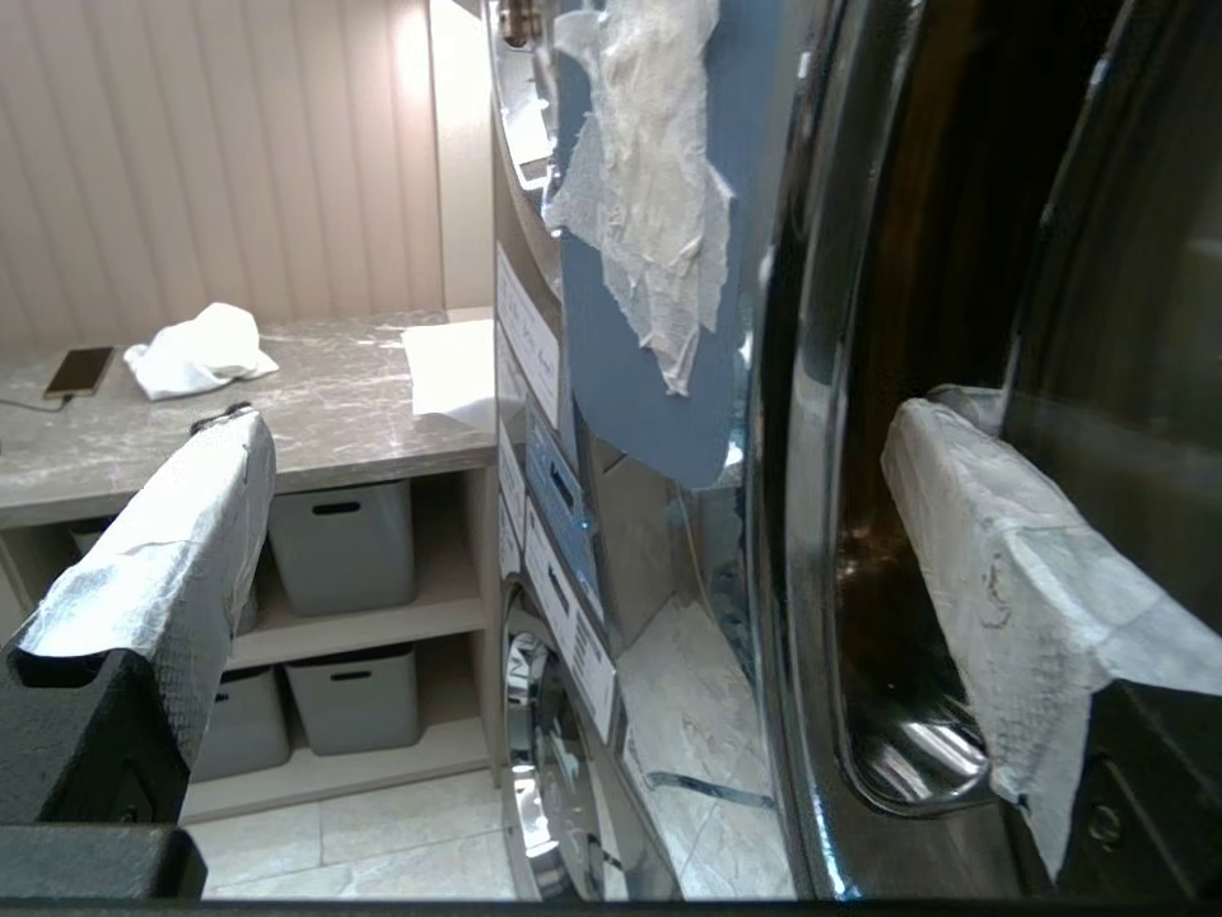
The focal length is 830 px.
**Estimate how far from the lens the phone is.
A. 57 cm B. 230 cm C. 90 cm D. 144 cm**
D

**How long is the white crumpled cloth, measured along its longest visible side?
A. 37 cm B. 21 cm**
B

**How far is it from the marble counter over to the white crumpled cloth?
A. 24 cm B. 17 cm C. 12 cm D. 35 cm**
A

